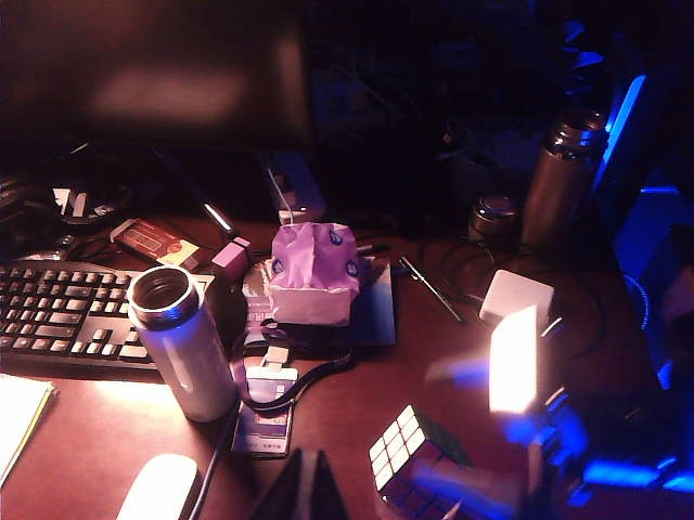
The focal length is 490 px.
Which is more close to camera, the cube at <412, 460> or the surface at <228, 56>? cube at <412, 460>
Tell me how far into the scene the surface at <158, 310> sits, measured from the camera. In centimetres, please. 43
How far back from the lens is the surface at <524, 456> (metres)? 0.53
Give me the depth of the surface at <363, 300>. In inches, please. 26
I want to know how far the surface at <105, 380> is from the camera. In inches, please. 24
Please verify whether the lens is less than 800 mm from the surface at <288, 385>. Yes
